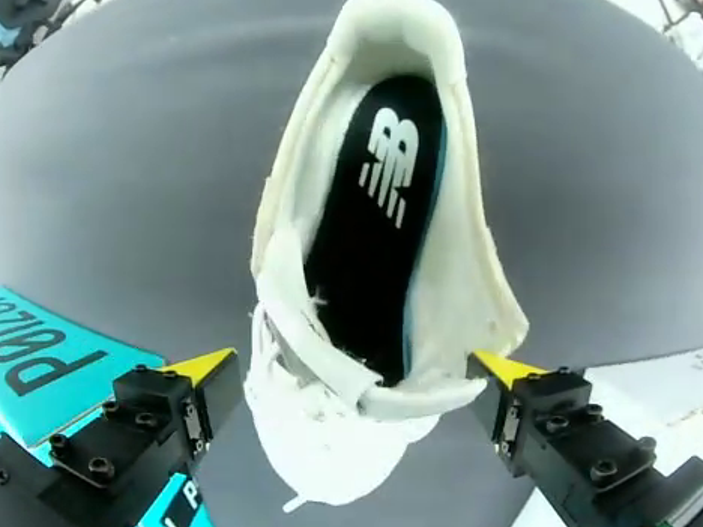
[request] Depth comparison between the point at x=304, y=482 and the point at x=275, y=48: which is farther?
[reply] The point at x=275, y=48
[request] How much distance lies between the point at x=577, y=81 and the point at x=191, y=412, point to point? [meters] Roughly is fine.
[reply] About 0.31 metres
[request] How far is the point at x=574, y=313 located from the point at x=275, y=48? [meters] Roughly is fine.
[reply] About 0.30 metres
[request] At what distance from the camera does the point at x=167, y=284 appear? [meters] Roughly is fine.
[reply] About 0.22 metres
